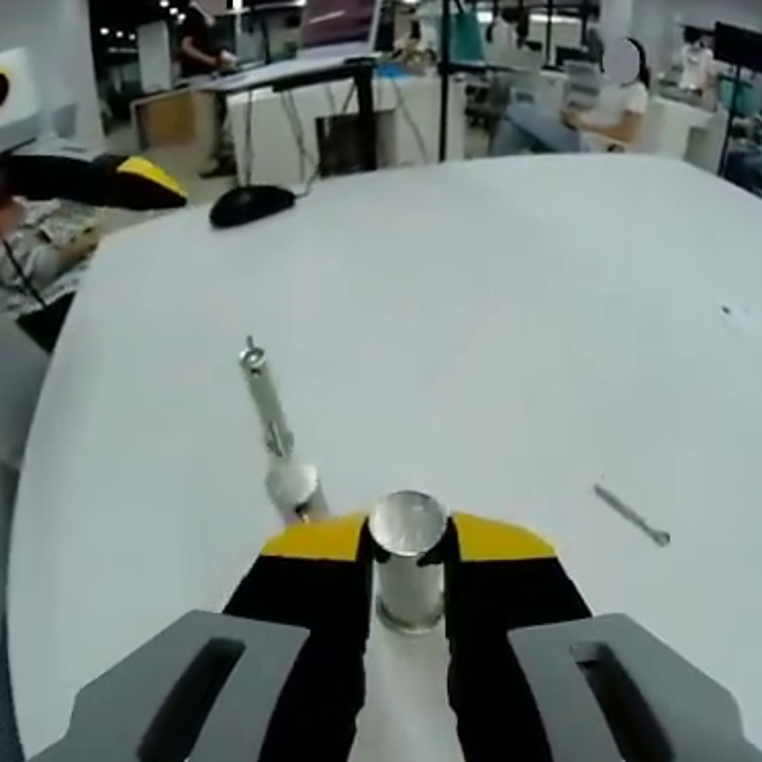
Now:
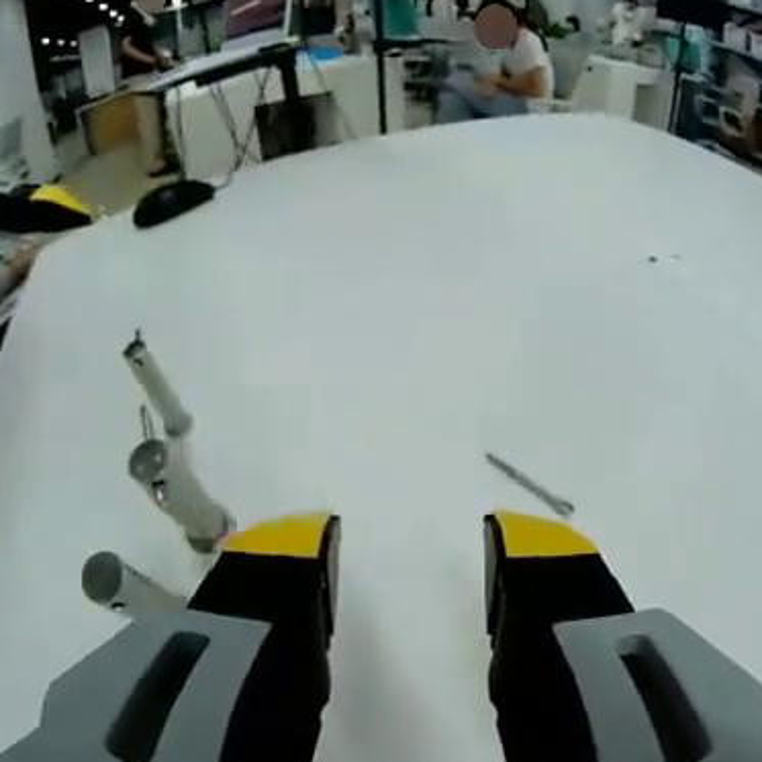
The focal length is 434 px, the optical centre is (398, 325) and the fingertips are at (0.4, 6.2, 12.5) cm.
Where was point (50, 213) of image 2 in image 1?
[135, 187]
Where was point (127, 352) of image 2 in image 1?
[244, 360]
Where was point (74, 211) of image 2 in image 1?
[163, 188]
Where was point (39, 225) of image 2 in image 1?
[120, 201]
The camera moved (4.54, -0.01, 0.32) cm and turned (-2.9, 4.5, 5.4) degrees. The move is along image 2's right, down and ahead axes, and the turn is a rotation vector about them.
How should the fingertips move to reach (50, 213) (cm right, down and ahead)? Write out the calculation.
In image 1: (135, 187)
Lens distortion: too large to triangulate
Depth by eye ≈ 19.0 cm
Right of the camera ≈ -20.8 cm
Down from the camera ≈ -6.7 cm
From the fingertips = (right, down, depth) − fingertips = (-20.8, -6.7, 19.0) − (0.4, 6.2, 12.5) = (-21.2, -12.9, 6.5) cm
Between the fingers? no
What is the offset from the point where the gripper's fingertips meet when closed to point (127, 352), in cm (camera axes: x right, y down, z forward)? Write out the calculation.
In image 1: (244, 360)
Lens distortion: too large to triangulate
Depth by eye ≈ 18.2 cm
Right of the camera ≈ -13.2 cm
Down from the camera ≈ 1.3 cm
From the fingertips = (right, down, depth) − fingertips = (-13.2, 1.3, 18.2) − (0.4, 6.2, 12.5) = (-13.6, -4.9, 5.7) cm
Between the fingers? no
